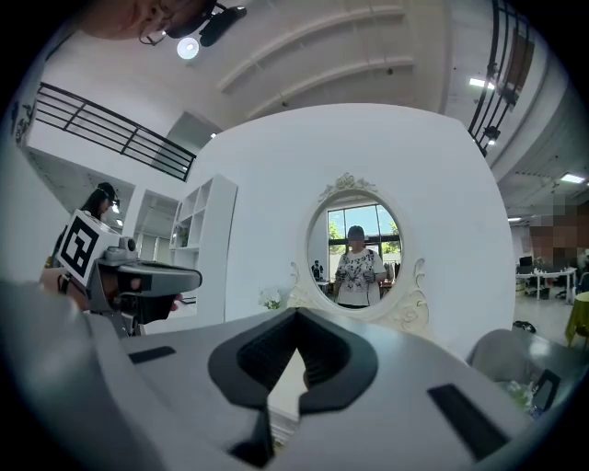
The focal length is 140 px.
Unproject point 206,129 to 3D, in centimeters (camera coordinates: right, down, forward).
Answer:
(-275.7, -328.2, 312.0)

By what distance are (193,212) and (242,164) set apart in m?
0.703

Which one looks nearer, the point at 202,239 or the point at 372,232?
the point at 372,232

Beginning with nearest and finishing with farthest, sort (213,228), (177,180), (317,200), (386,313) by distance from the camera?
(386,313)
(317,200)
(213,228)
(177,180)

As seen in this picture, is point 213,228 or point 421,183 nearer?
point 421,183

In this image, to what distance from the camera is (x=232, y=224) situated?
115.4 cm

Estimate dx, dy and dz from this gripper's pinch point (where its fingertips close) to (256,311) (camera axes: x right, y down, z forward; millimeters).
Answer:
(-265, 428, 722)

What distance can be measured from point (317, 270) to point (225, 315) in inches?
35.02

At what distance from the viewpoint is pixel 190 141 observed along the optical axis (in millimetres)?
2812

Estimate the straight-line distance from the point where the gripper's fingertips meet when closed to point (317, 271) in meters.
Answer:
0.627

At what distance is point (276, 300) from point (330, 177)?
0.742 metres

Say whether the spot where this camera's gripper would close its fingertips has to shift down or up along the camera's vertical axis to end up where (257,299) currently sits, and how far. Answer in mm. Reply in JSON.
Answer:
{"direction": "down", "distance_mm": 348}

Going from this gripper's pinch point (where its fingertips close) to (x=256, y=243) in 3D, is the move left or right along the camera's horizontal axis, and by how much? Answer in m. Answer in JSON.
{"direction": "left", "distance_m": 0.283}

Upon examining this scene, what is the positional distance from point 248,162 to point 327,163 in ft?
2.849

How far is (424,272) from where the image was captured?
0.460 meters

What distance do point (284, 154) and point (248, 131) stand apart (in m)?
1.083

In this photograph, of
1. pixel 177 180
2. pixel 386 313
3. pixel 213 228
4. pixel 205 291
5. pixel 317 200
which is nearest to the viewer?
pixel 386 313

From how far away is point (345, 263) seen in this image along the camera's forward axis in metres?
0.656

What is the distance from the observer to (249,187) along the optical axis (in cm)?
114.5

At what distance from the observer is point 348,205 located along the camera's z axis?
706mm

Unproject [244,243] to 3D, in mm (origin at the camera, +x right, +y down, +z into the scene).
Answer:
(-406, 42, 1015)

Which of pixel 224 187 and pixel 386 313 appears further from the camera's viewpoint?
pixel 224 187

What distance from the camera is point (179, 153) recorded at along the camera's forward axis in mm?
2419

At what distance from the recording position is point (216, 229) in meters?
1.036

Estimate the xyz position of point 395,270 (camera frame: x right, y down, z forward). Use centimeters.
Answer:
(42.3, 14.4, 52.7)

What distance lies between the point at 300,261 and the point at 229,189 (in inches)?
37.93

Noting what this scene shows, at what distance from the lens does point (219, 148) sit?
1.900 meters
